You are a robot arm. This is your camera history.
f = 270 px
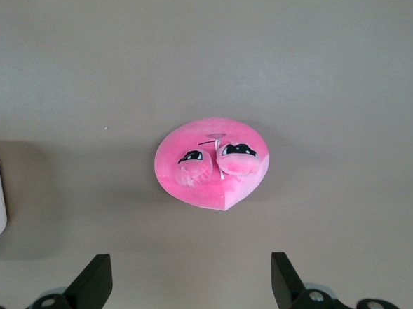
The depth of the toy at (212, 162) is 35.4 centimetres.
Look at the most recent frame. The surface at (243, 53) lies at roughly 48.4 centimetres from the camera.
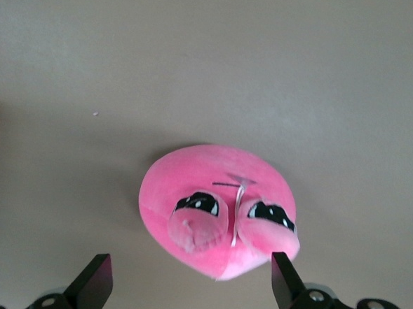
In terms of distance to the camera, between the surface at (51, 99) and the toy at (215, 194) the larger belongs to the surface at (51, 99).
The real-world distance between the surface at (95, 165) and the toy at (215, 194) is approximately 22.6 centimetres.
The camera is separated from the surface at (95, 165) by 39.5 centimetres.
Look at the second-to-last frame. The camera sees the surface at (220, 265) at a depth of 55.9 centimetres.
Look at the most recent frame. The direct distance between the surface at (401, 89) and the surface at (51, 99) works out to 48.4 centimetres.
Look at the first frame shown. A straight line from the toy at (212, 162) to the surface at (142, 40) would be 28.2 centimetres long.
